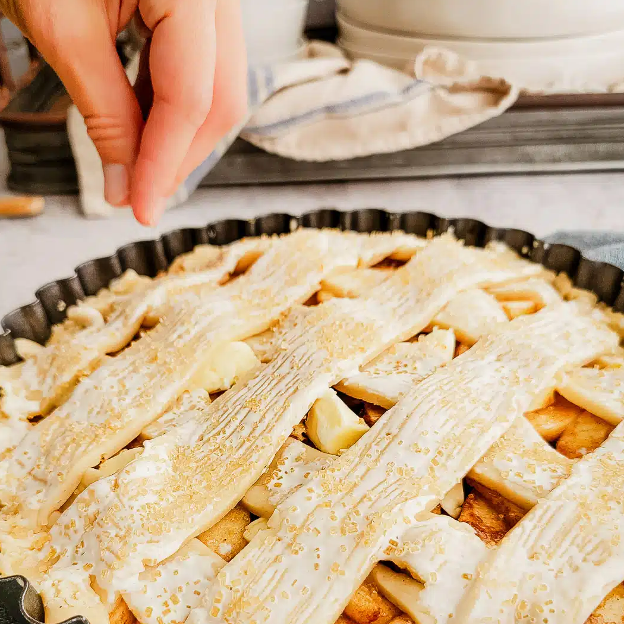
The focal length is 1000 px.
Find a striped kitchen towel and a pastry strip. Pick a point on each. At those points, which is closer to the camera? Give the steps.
Striped kitchen towel: pixel (331, 112), depth ~ 58.8 cm
Pastry strip: pixel (374, 503), depth ~ 33.9 cm
Depths: 33.9 < 58.8
Closer to the camera: pastry strip
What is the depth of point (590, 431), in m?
0.374
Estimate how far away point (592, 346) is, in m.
0.401
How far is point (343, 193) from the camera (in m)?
0.639
